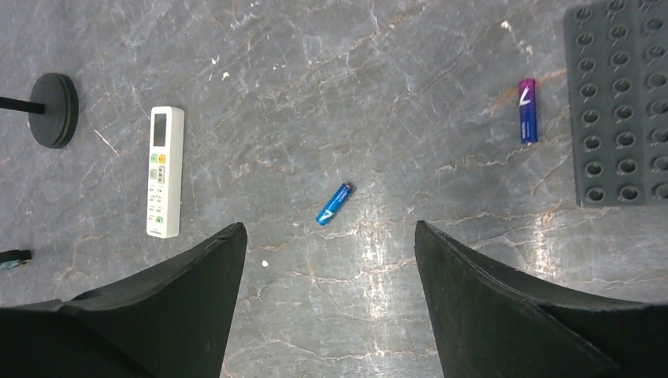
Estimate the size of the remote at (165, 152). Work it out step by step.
Actual size ≈ 14.9 cm
Opposite edges: (162, 238), (167, 106)
Size in pixels = √((167 − 162)² + (238 − 106)²) = 132 px
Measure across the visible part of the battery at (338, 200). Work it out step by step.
Actual size ≈ 4.5 cm
Opposite edges: (319, 224), (350, 185)
Size in pixels = √((350 − 319)² + (224 − 185)²) = 50 px
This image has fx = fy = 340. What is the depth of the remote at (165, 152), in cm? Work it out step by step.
Distance from the camera = focal length × actual size ÷ size in pixels = 340 × 14.9 ÷ 132 = 38.4 cm
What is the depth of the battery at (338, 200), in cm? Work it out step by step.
Distance from the camera = focal length × actual size ÷ size in pixels = 340 × 4.5 ÷ 50 = 30.6 cm
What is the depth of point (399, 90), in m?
0.277
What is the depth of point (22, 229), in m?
0.589
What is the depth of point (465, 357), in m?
0.093
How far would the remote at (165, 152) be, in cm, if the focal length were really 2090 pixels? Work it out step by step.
Distance from the camera = focal length × actual size ÷ size in pixels = 2090 × 14.9 ÷ 132 = 235.9 cm
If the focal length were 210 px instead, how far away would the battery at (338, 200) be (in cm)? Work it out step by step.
Distance from the camera = focal length × actual size ÷ size in pixels = 210 × 4.5 ÷ 50 = 18.9 cm
